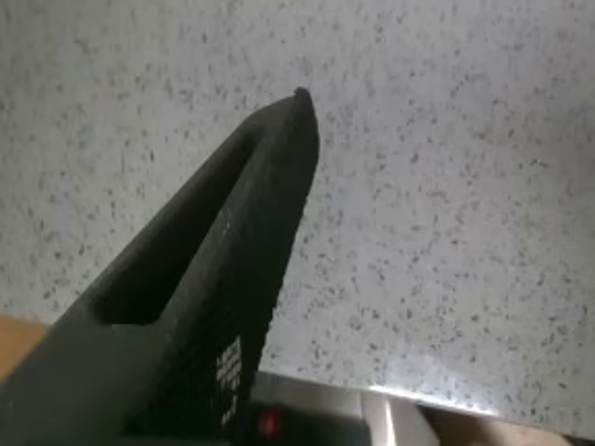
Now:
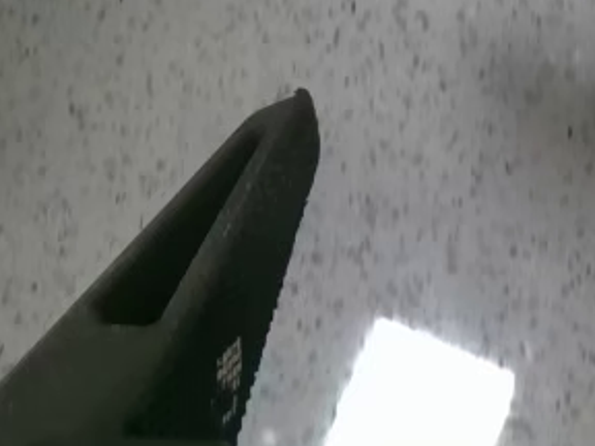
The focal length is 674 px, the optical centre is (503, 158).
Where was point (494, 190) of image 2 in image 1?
[393, 38]
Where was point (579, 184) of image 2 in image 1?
[451, 22]
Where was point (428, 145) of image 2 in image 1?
[342, 16]
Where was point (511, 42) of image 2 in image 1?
out of view
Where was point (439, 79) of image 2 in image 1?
out of view
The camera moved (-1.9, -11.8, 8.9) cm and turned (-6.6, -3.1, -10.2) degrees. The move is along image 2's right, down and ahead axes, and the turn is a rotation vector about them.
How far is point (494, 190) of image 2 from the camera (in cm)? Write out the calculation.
In image 1: (393, 38)
Lens distortion: small
With the camera's turn undone = (393, 38) rotated by (6.6, 3.1, 10.2) degrees = (458, -58)
Disparity in y = -58 - 190 = -248 px
Pixels from centre = -58 - 158 = -216 px
Depth = (focal length * move down - pixels from centre * move ahead) / disparity = (674 * (-11.8) - (-216) * 8.9) / (-248) = (-7953.2 - (-1922.4)) / (-248) = -6030.8 / (-248) = 24.3 cm
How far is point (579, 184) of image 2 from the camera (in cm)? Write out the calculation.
In image 1: (451, 22)
Lens distortion: small
With the camera's turn undone = (451, 22) rotated by (6.6, 3.1, 10.2) degrees = (519, -64)
Disparity in y = -64 - 184 = -248 px
Pixels from centre = -64 - 158 = -222 px
Depth = (focal length * move down - pixels from centre * move ahead) / disparity = (674 * (-11.8) - (-222) * 8.9) / (-248) = (-7953.2 - (-1975.8)) / (-248) = -5977.4 / (-248) = 24.1 cm
